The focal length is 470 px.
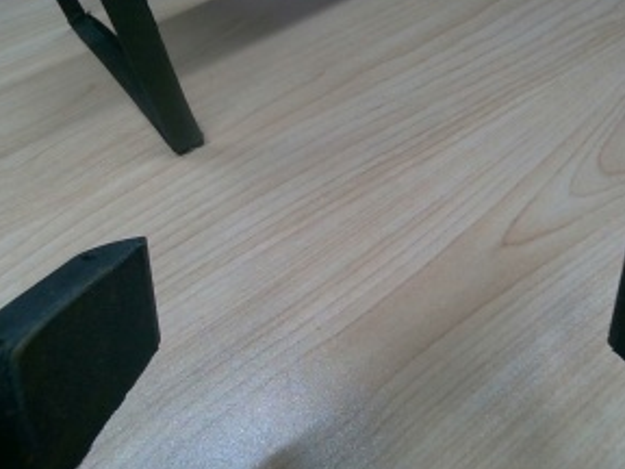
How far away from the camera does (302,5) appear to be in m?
0.306

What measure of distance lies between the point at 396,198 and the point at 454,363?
0.217ft

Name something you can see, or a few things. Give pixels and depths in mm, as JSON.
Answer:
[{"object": "rack", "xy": [183, 137], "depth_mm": 205}]

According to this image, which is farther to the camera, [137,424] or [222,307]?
[222,307]

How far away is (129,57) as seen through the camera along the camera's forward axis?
0.571 ft

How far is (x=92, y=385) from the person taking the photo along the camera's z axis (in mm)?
73

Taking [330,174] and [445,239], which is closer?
[445,239]

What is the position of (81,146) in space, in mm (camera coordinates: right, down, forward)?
(-113, -43, 234)

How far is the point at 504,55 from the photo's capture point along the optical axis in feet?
0.728

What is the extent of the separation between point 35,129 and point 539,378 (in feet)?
0.867

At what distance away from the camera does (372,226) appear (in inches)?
6.40

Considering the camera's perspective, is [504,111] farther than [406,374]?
Yes

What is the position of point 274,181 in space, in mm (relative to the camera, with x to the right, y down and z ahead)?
(-15, -21, 188)

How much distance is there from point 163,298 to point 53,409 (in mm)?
96

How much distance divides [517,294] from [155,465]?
0.109 metres

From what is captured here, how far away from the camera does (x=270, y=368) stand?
13.4 centimetres

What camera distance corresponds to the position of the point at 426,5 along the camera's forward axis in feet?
0.897

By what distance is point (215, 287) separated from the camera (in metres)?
0.157
